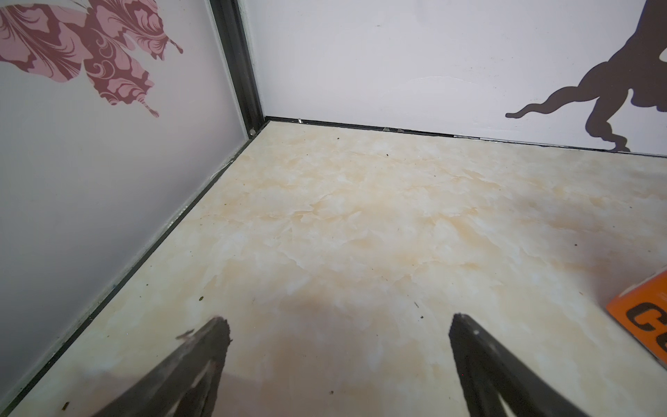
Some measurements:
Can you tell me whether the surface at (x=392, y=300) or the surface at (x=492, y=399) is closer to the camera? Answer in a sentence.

The surface at (x=492, y=399) is closest.

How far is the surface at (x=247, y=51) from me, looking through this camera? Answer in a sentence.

I'd estimate 0.400 metres.

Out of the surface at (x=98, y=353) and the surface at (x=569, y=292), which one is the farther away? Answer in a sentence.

The farther one is the surface at (x=569, y=292).

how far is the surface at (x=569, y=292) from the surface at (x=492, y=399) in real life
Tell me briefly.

About 0.197 metres.

